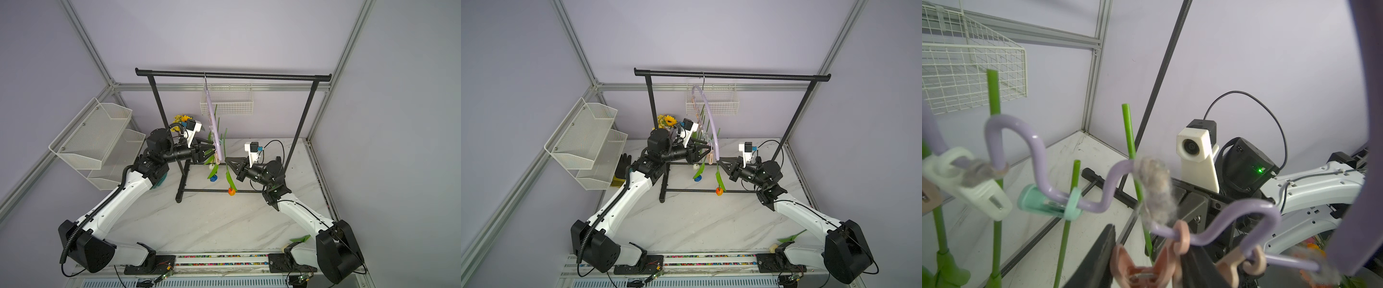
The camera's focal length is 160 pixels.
Compare the depth of the pink peg seen at x=1143, y=268 and pixel x=1145, y=78. Which is farther?
Answer:
pixel x=1145, y=78
Compare the depth of pixel x=1335, y=38 and pixel x=1330, y=218. Which is farther?
Answer:
pixel x=1335, y=38
Compare the depth of pixel x=1116, y=147 and pixel x=1076, y=49. Which is farther?
Answer:
pixel x=1116, y=147
Compare the depth of pixel x=985, y=32 and pixel x=1284, y=11. Which is farther?
Answer:
pixel x=1284, y=11
